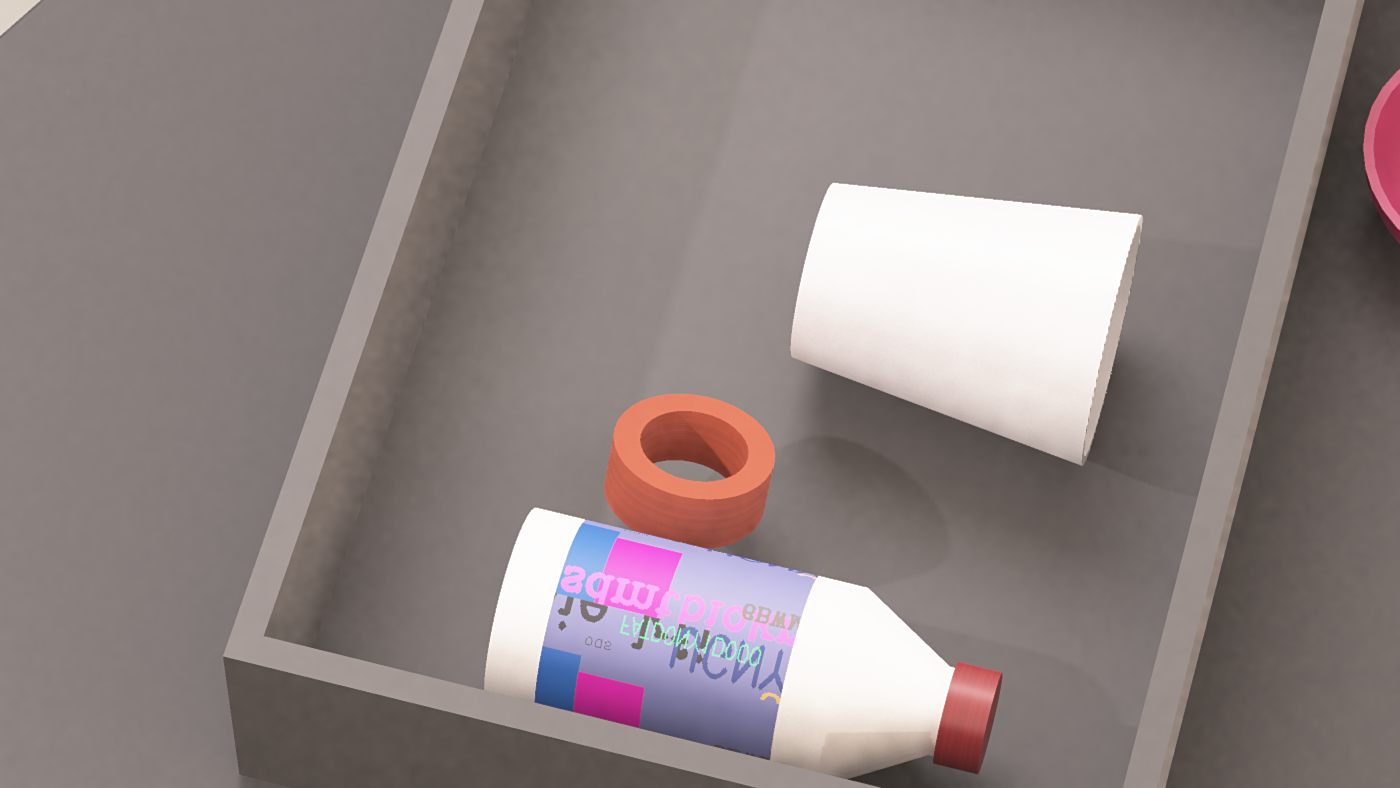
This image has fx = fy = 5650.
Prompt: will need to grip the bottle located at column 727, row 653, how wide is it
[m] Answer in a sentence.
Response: A grasp on the bottle located at column 727, row 653 requires a jaw opening of about 0.05 meters.

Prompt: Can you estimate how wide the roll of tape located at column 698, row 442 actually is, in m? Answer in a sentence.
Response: Side to side, the width of the roll of tape located at column 698, row 442 is about 0.05 meters.

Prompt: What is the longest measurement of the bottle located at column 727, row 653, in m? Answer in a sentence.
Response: Measured end to end, the bottle located at column 727, row 653 is approximately 0.14 meters.

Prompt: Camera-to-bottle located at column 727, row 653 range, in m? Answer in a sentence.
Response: The bottle located at column 727, row 653 appears at a camera distance of 1.59 meters.

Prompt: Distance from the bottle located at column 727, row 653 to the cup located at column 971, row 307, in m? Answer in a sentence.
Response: The distance separating the cup located at column 971, row 307 and the bottle located at column 727, row 653 is roughly 0.13 meters.

